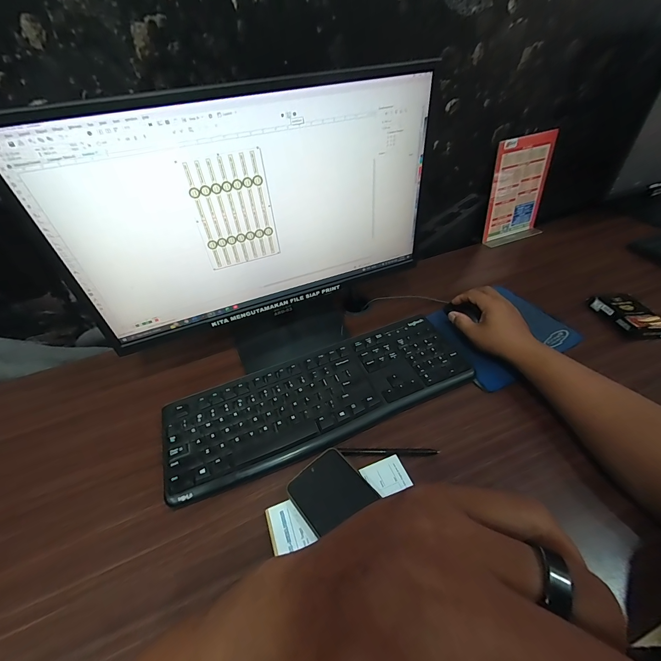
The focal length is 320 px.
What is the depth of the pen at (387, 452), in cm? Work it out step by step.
Opposite edges: (340, 452), (438, 452)
True span across the line of sight: about 12.4 cm
Apparent span = 438 - 340 = 98 px
Depth = focal length * true span / apparent span = 320 * 12.4 / 98 = 40.5 cm
